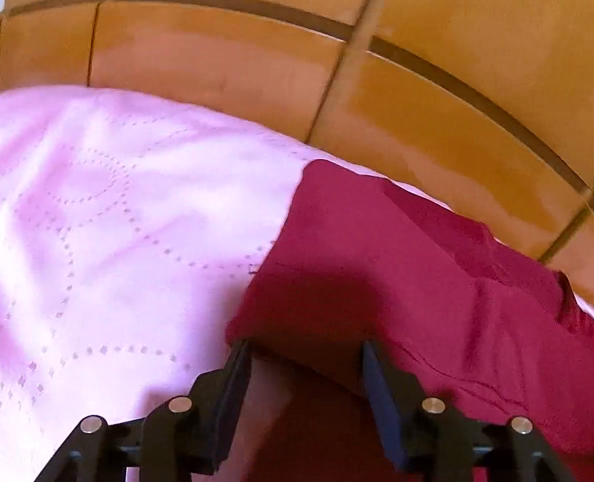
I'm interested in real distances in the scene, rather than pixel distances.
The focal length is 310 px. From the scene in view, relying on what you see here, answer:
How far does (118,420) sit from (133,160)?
0.195 metres

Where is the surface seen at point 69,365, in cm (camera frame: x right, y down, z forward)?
(-10.3, 5.3, 10.4)

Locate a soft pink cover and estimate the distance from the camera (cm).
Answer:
(53,247), 14.4 cm

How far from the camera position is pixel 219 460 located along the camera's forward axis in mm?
62

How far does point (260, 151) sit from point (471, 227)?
207 millimetres

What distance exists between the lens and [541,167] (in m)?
0.318

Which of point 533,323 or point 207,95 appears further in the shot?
point 207,95

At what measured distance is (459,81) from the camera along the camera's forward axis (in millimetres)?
294

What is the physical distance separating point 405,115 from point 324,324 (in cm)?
29.9

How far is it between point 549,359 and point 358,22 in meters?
0.372

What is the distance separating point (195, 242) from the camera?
185mm

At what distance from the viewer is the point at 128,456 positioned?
0.059m

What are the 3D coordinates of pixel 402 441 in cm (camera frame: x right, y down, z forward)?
(2.6, 4.9, 6.2)

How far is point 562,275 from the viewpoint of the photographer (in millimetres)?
269

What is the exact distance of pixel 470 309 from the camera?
18.0cm

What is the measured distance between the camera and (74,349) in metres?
0.111

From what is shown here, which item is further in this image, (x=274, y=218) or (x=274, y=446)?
(x=274, y=218)

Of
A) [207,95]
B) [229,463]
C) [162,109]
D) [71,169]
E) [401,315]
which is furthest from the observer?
[207,95]
